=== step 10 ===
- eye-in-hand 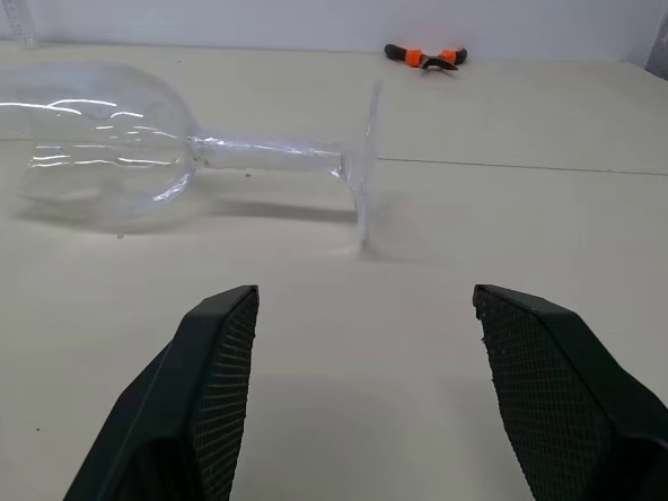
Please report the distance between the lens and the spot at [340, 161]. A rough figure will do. 0.24 m
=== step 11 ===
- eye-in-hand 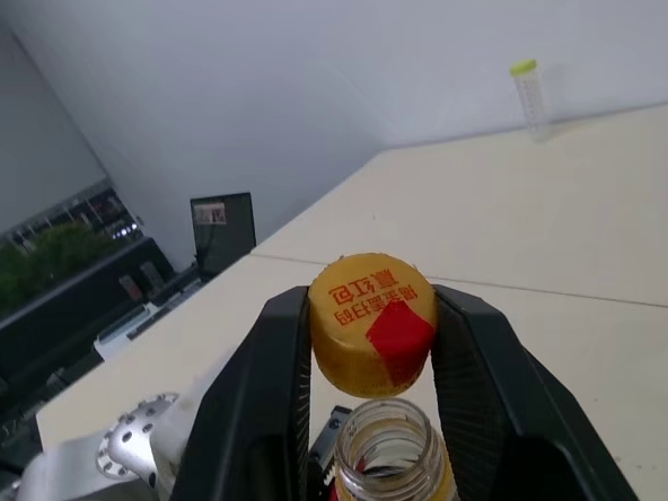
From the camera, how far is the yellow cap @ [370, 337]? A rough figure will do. 0.08 m
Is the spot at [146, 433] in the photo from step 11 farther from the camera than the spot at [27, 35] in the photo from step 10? no
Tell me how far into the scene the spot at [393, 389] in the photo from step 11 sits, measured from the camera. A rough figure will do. 0.09 m
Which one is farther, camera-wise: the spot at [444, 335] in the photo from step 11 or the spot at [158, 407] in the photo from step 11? the spot at [158, 407] in the photo from step 11
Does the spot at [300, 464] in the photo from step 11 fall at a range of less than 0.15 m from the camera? yes
